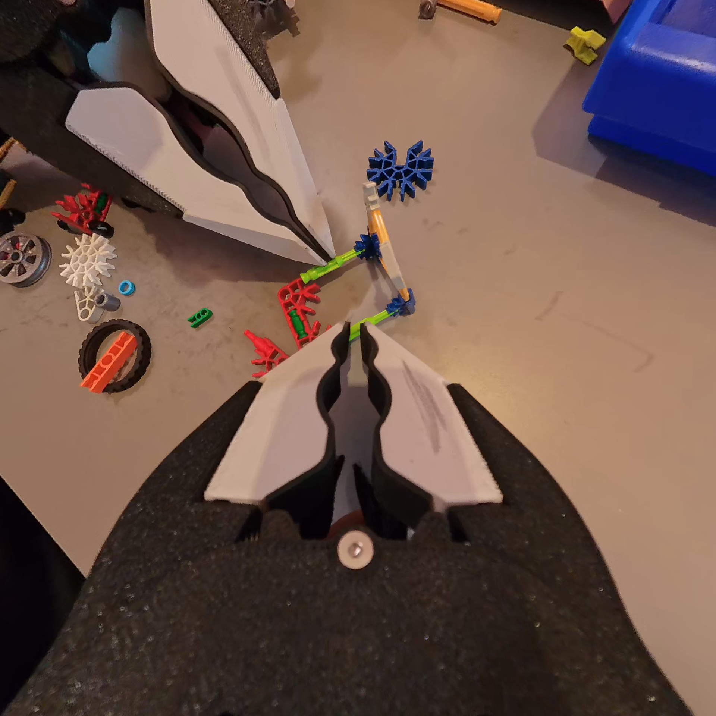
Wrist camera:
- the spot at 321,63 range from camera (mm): 201
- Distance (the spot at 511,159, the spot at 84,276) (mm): 271
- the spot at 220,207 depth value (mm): 124
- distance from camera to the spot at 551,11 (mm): 178
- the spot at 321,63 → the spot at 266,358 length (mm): 202
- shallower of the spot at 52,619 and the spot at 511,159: spot at 511,159
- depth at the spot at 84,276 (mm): 195
